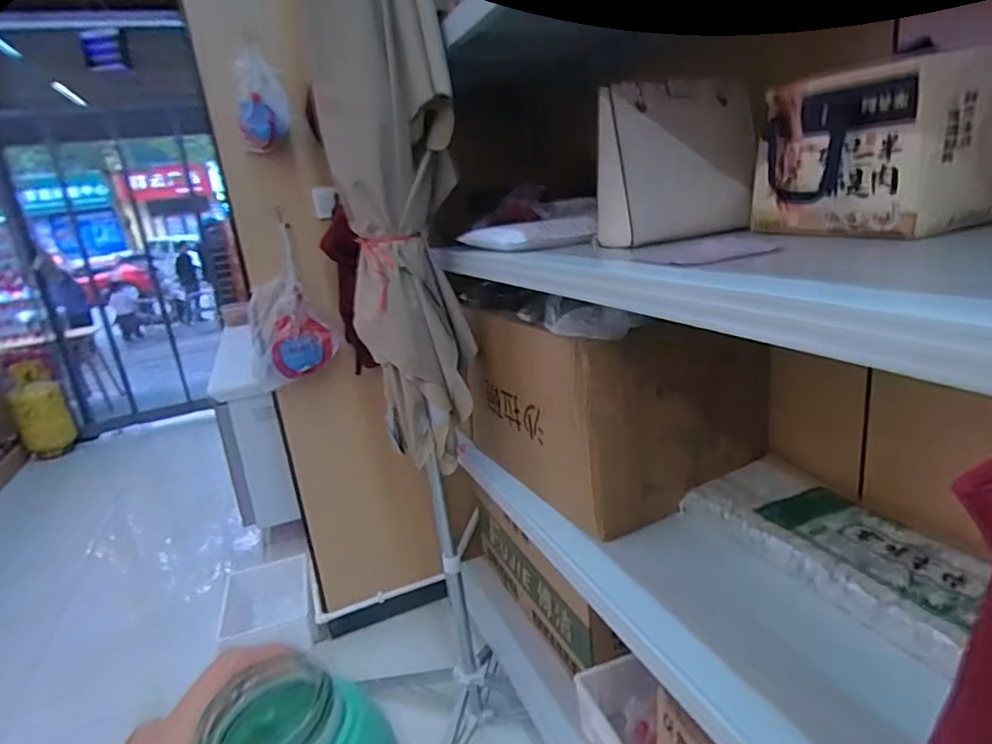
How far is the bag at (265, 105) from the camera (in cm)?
166.5
